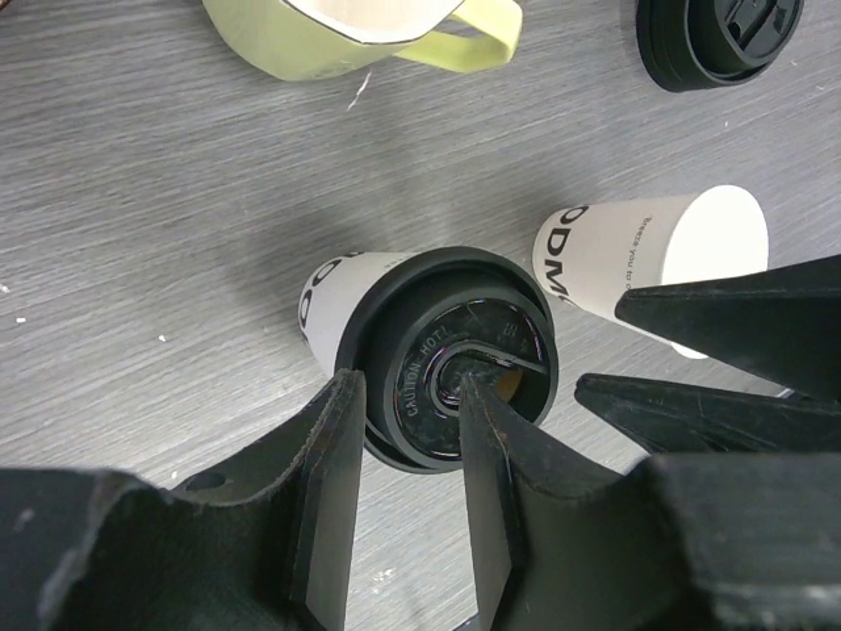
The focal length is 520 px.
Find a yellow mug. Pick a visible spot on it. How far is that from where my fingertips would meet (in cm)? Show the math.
Where the fingertips would meet: pixel (410, 381), depth ~ 14.9 cm
Yellow mug: pixel (298, 40), depth ~ 16.5 cm
Forward = object depth - fingertip depth = 16.5 - 14.9 = 1.6 cm
Right of the fingertips ~ -3.6 cm
Down from the fingertips ~ -10.8 cm
Total distance = sqrt(forward**2 + right**2 + down**2) = sqrt(1.6**2 + (-3.6)**2 + (-10.8)**2) = 11.5 cm
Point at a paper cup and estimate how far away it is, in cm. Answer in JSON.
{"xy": [415, 321], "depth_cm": 16.6}
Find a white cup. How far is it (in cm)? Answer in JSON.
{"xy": [602, 250], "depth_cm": 28.1}
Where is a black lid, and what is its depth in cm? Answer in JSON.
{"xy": [699, 45], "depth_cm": 32.3}
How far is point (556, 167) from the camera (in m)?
0.337
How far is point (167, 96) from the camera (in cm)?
22.8
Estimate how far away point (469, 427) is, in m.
0.116
